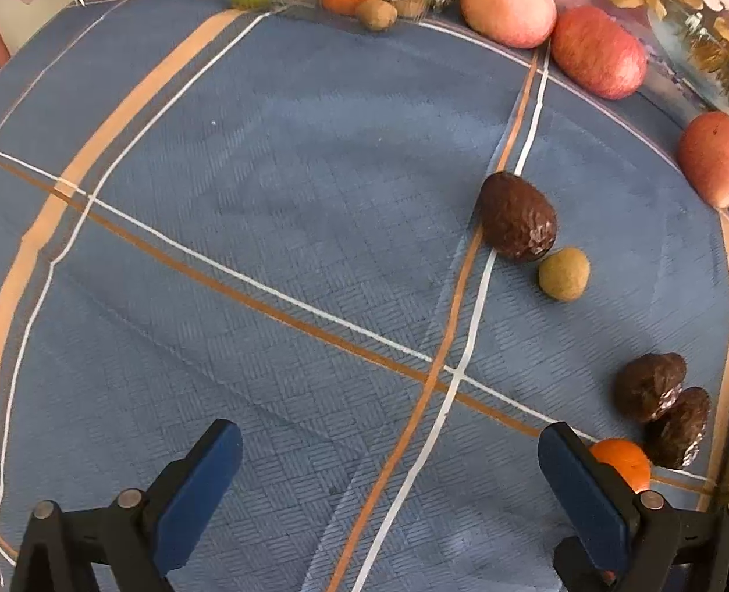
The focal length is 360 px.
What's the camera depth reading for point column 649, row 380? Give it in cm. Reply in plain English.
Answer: The estimated depth of point column 649, row 380 from the camera is 11.5 cm.
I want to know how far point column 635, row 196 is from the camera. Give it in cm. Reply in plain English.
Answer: In camera coordinates, point column 635, row 196 has a depth of 16.9 cm.
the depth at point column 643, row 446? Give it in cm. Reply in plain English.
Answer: The camera's distance to point column 643, row 446 comes out to 13.0 cm.
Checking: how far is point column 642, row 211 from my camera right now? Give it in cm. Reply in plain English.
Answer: The depth at point column 642, row 211 is 16.6 cm.
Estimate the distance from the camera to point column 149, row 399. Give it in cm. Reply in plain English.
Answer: Point column 149, row 399 is at a depth of 12.4 cm.
